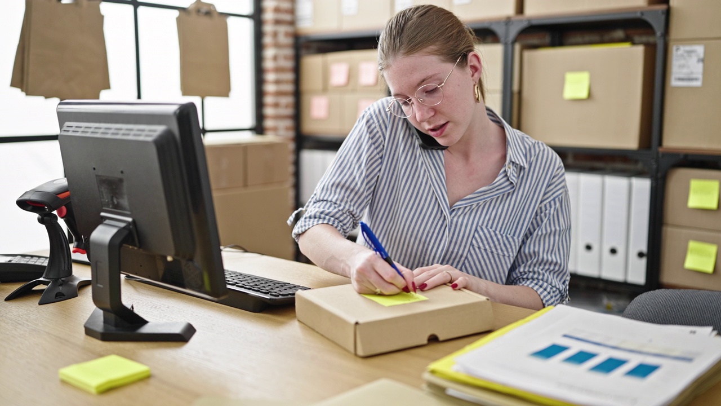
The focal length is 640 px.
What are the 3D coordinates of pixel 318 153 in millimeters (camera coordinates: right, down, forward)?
(-240, -285, 3670)

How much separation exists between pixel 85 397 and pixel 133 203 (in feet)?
1.04

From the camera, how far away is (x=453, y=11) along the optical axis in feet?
10.2

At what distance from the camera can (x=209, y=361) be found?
0.97 meters

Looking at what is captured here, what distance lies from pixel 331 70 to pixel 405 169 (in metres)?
2.17

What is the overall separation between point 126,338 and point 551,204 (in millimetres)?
940

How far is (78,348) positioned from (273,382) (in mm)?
360

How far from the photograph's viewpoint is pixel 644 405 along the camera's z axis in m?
0.69

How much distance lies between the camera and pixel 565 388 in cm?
74

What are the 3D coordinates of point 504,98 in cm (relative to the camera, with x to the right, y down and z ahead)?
(66, -47, 292)

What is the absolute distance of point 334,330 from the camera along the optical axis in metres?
1.04

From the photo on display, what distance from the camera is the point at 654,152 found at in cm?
259

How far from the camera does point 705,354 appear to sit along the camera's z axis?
83 cm

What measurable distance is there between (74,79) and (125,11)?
2.53ft

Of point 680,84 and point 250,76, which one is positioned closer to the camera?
point 680,84

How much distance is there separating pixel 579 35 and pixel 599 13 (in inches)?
18.3

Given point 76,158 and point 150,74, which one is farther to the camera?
point 150,74

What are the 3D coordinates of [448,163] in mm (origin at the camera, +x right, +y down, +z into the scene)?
(212, -96, 1546)

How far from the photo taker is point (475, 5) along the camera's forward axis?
3027mm

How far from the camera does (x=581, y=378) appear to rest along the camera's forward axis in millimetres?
761

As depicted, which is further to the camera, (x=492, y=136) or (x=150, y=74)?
(x=150, y=74)

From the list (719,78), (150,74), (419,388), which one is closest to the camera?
(419,388)

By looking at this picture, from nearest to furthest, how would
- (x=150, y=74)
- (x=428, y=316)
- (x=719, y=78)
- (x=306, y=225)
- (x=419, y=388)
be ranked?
(x=419, y=388)
(x=428, y=316)
(x=306, y=225)
(x=719, y=78)
(x=150, y=74)
